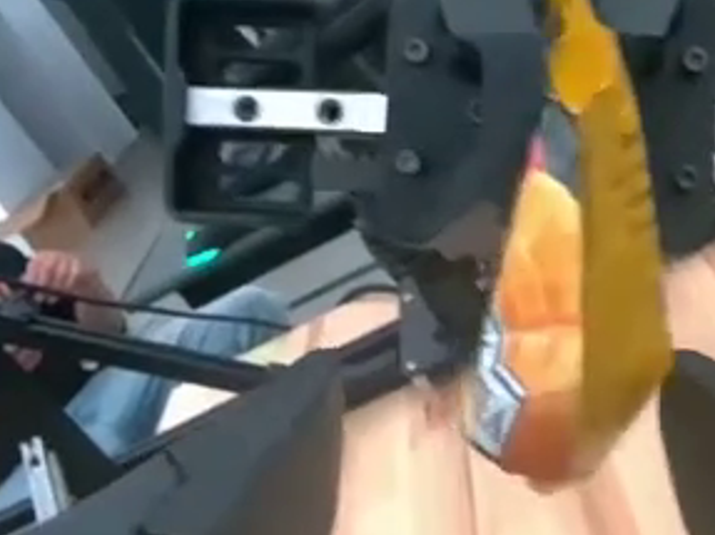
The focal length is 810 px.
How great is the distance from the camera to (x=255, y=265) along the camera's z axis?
3.155 feet

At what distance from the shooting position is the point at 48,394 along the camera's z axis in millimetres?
689

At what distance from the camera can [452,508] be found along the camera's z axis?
52.1 centimetres

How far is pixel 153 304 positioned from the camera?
3.221 feet

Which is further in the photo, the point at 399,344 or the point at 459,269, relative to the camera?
the point at 399,344

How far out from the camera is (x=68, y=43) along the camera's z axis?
5515 millimetres

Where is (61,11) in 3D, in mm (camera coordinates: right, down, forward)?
(-1913, -1677, 5410)

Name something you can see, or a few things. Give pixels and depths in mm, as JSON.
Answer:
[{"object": "orange tea sachet", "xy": [579, 267], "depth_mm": 88}]

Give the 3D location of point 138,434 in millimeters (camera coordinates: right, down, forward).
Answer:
(-211, 162, 816)

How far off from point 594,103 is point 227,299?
92.4cm

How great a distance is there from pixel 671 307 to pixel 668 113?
16.92 inches

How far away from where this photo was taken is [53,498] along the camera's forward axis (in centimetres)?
68.5

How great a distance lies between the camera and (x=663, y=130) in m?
0.164

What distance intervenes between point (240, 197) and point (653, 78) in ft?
0.343

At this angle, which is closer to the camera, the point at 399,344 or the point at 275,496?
the point at 275,496

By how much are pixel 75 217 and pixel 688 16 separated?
18.068 ft

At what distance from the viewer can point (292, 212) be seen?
205mm
